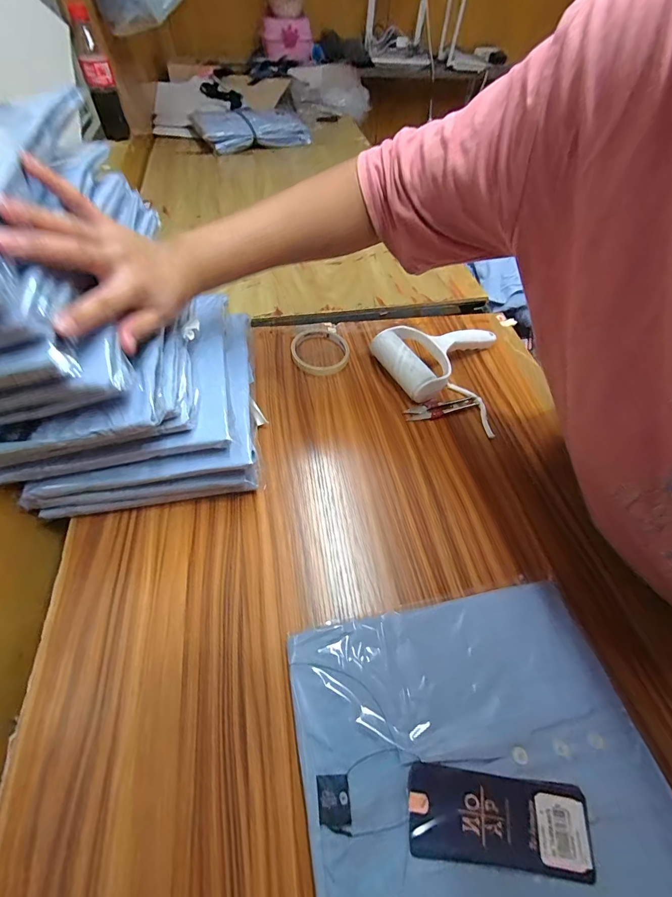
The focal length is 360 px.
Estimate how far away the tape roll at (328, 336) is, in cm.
52.7
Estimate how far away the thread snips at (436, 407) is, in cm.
47.9
